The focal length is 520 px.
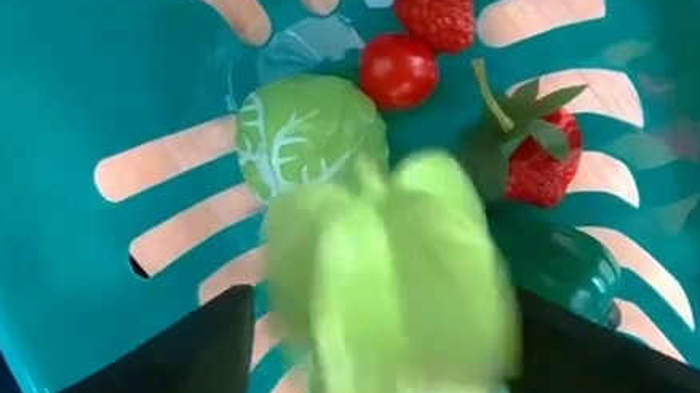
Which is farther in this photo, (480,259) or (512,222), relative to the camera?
(512,222)

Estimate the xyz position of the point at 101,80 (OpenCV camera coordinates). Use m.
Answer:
(-0.075, -0.035, 0.154)

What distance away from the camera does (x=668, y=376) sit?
0.217 feet

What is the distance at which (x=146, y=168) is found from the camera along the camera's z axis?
0.17 metres

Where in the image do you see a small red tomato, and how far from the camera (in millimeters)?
[400, 71], 162 millimeters

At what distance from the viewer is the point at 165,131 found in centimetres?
17.7

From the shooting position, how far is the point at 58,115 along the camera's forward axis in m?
0.14

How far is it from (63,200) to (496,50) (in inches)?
5.26

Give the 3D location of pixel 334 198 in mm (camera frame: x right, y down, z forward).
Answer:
(-3, 0, 90)

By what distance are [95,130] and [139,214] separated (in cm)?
3.0

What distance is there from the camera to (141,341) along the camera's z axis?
15.4cm

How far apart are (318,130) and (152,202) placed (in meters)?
0.06

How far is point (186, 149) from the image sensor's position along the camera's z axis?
18.3 centimetres

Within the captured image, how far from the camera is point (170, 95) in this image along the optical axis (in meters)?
0.17

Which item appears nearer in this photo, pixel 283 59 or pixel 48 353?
pixel 48 353

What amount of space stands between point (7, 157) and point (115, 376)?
93 mm

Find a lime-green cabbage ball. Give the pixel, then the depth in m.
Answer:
(307, 139), 0.154 m

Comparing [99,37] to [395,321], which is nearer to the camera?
[395,321]

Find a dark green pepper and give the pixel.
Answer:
(572,275)

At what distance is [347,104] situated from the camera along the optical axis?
6.13 inches
